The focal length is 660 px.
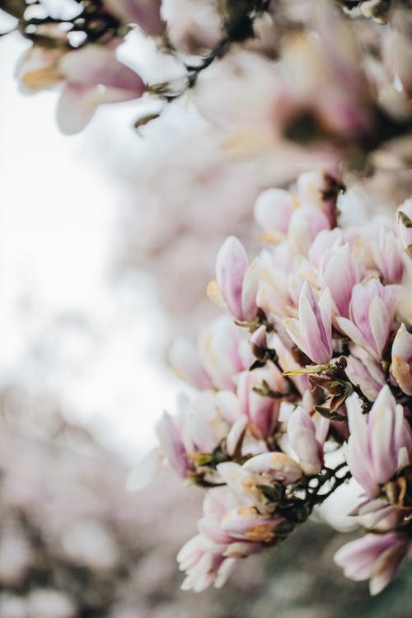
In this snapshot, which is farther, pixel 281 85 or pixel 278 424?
pixel 278 424

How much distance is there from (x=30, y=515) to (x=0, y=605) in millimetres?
571

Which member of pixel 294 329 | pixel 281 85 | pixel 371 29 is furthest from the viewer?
pixel 371 29

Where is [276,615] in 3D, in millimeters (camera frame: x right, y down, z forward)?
(260, 1131, 2432)

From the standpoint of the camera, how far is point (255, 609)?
2686 mm

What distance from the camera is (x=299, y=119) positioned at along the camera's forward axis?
0.27 metres

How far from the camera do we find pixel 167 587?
112 inches

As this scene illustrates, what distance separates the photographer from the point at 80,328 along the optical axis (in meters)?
3.74

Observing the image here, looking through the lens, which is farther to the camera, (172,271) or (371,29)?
(172,271)

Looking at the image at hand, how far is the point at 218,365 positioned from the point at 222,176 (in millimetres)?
3072

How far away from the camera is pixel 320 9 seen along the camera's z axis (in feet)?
0.91

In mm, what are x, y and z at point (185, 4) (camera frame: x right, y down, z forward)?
(-20, -309, 670)

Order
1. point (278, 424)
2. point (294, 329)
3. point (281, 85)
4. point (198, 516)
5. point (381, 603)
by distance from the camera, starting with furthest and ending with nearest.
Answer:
point (198, 516) → point (381, 603) → point (278, 424) → point (294, 329) → point (281, 85)

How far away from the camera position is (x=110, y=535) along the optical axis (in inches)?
114

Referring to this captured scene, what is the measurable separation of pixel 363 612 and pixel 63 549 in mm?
1149

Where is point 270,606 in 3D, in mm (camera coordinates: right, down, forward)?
(245, 1128, 2500)

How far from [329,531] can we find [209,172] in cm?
194

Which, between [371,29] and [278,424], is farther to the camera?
[371,29]

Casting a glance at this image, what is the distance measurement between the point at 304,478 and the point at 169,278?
132 inches

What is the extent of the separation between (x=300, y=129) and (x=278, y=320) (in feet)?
0.94

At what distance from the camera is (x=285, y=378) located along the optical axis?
54 centimetres

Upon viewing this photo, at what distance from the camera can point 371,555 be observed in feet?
1.83

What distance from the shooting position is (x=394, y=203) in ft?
3.71
